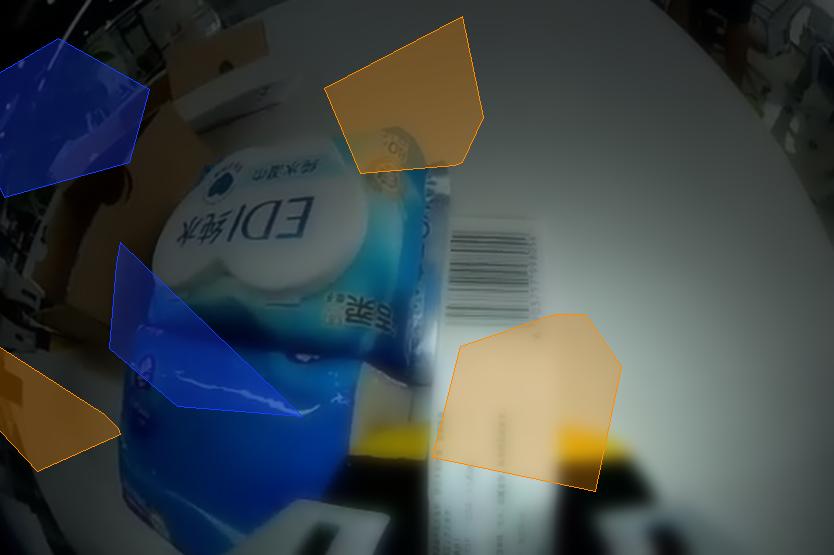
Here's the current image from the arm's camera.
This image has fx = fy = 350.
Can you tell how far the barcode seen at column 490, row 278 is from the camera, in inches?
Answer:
3.5 inches
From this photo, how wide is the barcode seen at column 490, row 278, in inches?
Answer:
0.9 inches
